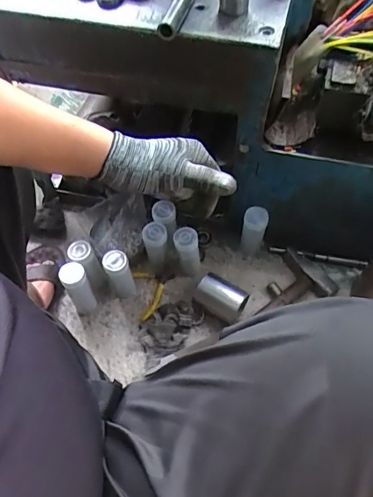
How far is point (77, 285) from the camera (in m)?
0.81
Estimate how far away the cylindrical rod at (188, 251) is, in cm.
86.4
